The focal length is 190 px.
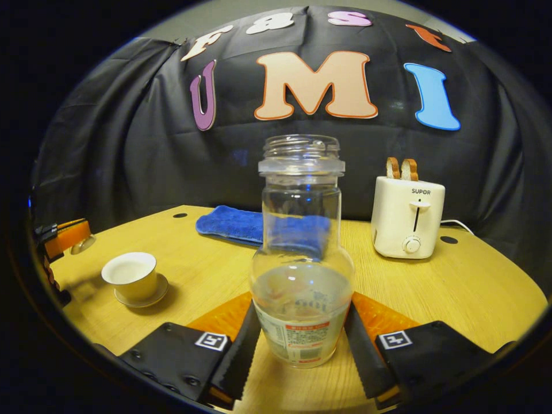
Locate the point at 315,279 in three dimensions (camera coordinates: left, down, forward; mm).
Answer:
(-18, 41, 83)

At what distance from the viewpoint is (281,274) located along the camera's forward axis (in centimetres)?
8.6

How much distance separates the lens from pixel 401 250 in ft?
0.862

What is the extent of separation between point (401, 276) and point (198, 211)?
69.8cm

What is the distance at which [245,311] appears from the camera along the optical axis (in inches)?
4.10

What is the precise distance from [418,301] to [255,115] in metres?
0.650

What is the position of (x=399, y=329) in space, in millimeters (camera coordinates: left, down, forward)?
(-66, 80, 62)

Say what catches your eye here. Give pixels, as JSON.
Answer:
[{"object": "water bottle", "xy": [302, 259]}]

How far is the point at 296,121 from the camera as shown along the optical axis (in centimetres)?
47.9

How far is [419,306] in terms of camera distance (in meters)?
0.144

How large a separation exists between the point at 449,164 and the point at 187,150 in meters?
0.931

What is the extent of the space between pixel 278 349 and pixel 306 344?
0.092ft

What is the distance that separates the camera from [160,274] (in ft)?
0.717

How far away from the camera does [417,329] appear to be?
0.052m

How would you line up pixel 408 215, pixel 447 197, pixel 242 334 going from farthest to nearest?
pixel 447 197 > pixel 408 215 > pixel 242 334

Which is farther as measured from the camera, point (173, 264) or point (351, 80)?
point (351, 80)

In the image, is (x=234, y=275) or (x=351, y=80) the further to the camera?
(x=351, y=80)

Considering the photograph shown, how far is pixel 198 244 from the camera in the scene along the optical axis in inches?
15.14
